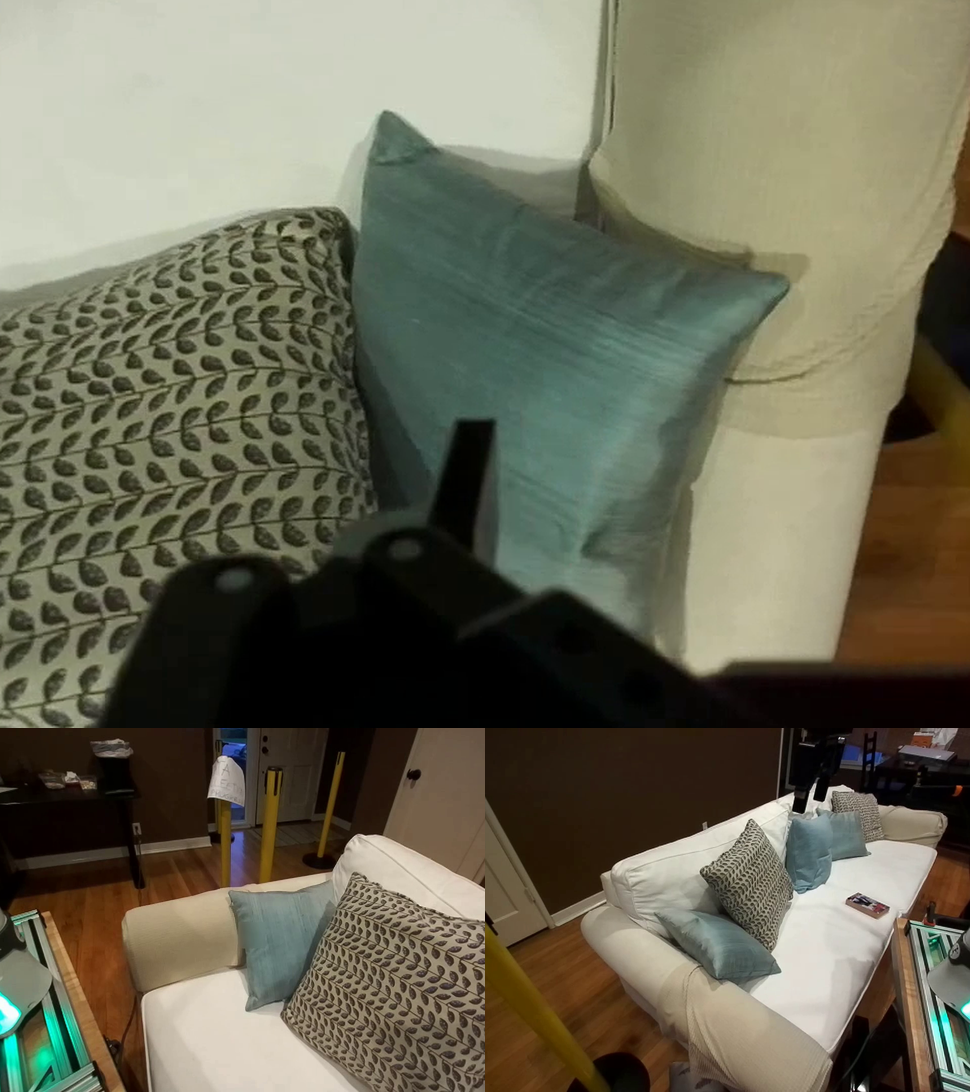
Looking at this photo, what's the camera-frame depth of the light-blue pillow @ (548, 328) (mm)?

672 millimeters, roughly.

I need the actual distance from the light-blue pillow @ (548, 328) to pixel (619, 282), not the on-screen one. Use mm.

Roughly 59 millimeters.

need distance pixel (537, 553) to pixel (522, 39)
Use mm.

Roughly 410 millimeters.

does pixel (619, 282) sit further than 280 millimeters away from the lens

yes

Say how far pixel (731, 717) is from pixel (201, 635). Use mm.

Best guess: 55 millimeters.

